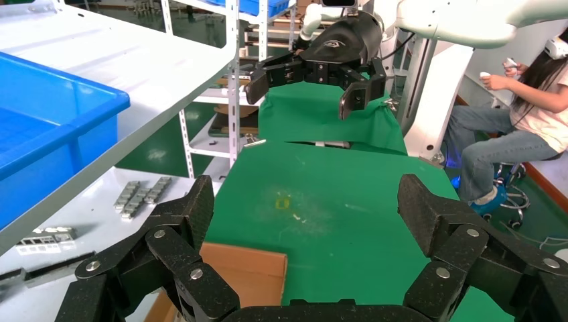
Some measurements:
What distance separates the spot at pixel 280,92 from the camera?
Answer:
136.4 centimetres
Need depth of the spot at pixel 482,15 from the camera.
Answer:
49.1 centimetres
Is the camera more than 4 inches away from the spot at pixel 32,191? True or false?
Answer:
true
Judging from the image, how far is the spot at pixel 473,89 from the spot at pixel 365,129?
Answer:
271.1 centimetres
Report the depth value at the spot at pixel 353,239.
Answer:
61.3 centimetres
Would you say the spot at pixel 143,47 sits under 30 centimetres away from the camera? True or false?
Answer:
false
